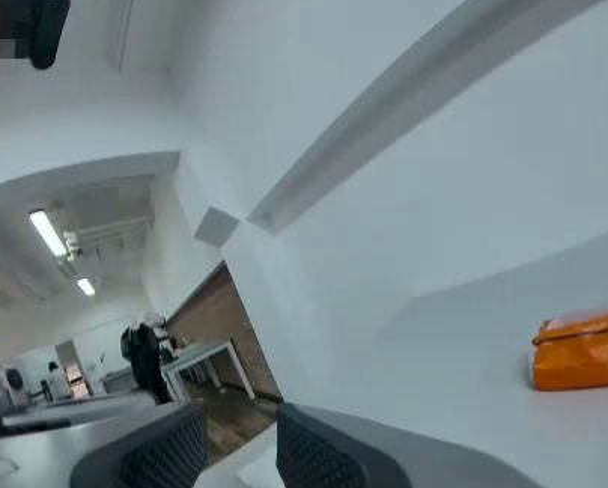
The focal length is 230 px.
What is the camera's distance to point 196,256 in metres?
2.233

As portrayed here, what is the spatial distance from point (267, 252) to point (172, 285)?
2.625 metres

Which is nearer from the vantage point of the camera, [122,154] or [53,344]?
[122,154]

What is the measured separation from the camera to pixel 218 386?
3007mm

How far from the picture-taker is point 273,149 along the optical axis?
113.6 cm

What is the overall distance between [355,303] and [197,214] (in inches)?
44.65

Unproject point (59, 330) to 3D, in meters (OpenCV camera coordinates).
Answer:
(-5.590, 1.764, 3.086)

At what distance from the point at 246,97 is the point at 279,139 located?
0.362m

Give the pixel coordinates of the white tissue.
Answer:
(259,478)

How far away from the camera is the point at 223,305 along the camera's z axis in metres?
2.339

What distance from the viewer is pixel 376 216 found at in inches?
40.75

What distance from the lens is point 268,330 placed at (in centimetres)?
142.2

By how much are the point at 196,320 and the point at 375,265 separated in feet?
9.864

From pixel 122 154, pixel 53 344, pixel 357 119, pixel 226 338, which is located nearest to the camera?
pixel 357 119

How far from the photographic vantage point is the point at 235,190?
1414 millimetres

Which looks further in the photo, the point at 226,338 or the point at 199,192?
the point at 226,338

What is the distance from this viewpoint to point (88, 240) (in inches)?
95.60

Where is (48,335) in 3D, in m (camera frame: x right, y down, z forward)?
(-5.774, 1.830, 2.866)
